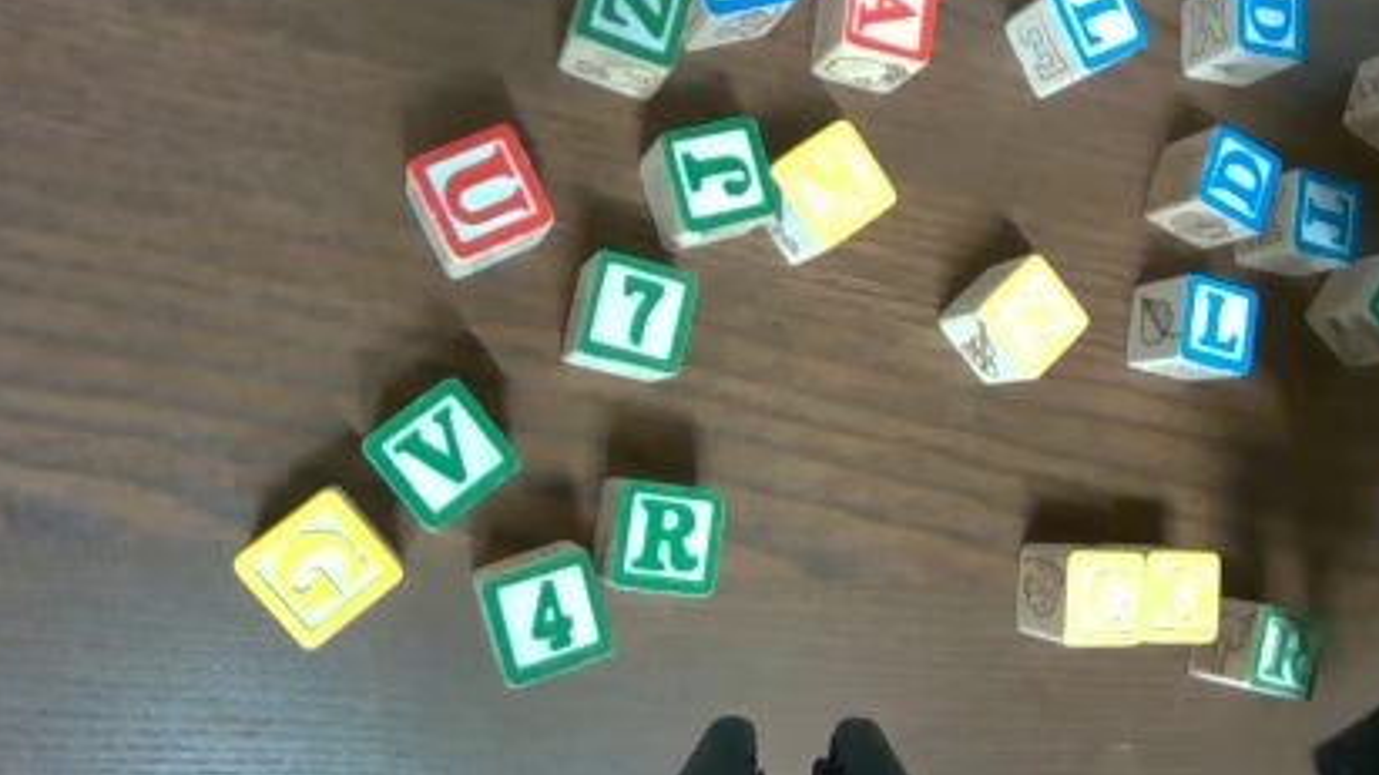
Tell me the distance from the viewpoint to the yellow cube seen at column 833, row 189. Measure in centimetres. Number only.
32.7
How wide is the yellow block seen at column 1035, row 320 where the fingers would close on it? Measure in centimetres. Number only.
2.9
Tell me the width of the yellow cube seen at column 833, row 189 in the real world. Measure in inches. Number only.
1.5
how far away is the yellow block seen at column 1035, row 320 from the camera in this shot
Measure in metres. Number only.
0.348
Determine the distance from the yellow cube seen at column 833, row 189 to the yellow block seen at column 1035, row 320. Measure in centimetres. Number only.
7.8
